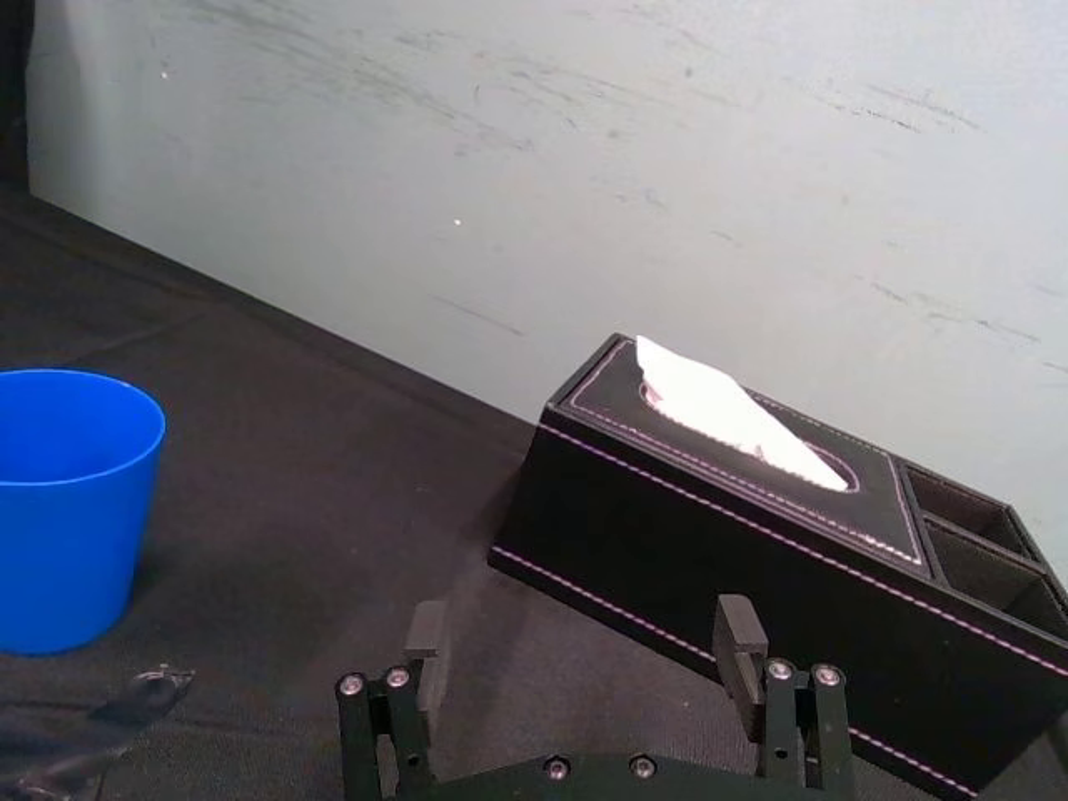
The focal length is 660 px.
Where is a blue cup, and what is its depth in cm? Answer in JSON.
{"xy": [79, 433], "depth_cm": 23.5}
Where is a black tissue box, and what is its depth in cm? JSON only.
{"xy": [906, 579], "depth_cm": 25.5}
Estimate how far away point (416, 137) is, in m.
0.681
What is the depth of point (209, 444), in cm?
33.8
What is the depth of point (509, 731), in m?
0.252
